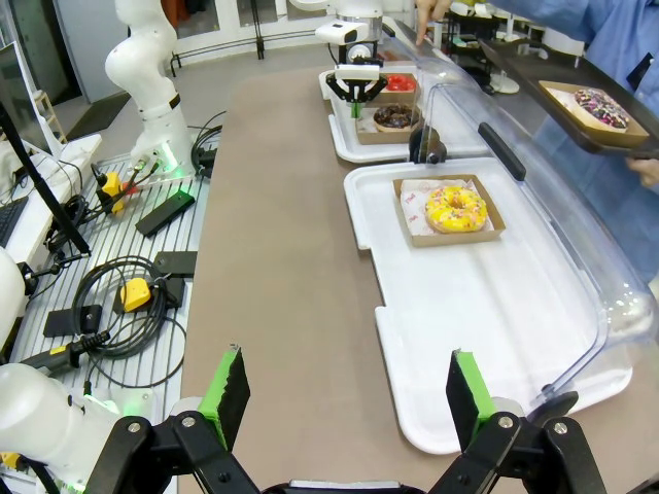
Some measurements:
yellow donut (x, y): <456, 207>
